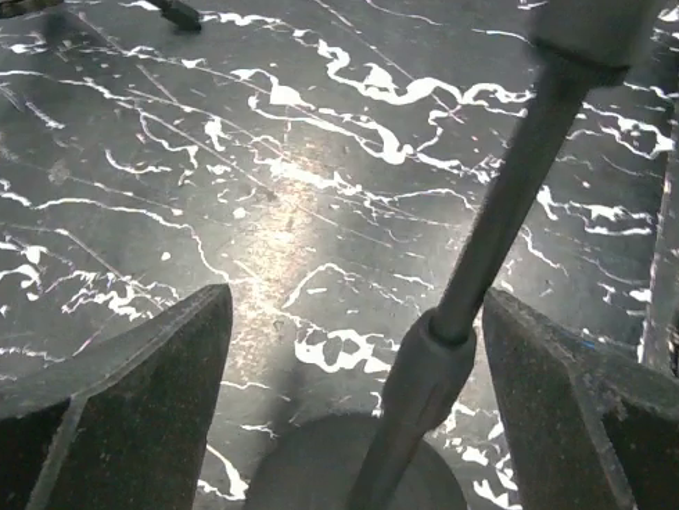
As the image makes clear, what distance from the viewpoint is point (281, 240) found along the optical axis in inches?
12.75

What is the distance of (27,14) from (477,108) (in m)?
0.29

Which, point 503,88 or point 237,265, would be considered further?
point 503,88

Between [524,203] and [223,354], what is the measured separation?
87 millimetres

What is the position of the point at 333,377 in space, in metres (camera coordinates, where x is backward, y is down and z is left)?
(-0.311, 0.069, 0.003)

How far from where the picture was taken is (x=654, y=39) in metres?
0.36

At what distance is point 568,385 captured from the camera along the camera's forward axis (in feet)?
0.29

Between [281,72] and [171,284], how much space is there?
0.487 ft

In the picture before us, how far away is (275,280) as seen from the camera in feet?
1.05

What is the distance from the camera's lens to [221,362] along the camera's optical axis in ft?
0.48

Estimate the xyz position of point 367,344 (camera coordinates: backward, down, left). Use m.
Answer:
(-0.315, 0.051, -0.017)

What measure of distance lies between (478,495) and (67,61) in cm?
35.6

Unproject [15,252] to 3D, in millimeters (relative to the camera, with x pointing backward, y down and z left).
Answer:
(-315, -1, 184)

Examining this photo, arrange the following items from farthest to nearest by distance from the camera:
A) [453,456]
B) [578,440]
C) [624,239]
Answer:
[624,239] → [453,456] → [578,440]

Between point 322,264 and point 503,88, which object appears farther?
point 503,88

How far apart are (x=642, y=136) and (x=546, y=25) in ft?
0.99

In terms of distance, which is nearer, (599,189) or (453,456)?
(453,456)

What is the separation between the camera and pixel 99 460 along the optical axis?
0.08 metres

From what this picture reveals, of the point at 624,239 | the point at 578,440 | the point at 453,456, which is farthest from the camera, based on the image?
the point at 624,239

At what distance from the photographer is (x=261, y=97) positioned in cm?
34.0

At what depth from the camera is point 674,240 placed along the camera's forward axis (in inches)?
13.37

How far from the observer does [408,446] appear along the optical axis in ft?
0.64

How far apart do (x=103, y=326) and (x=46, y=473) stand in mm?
261
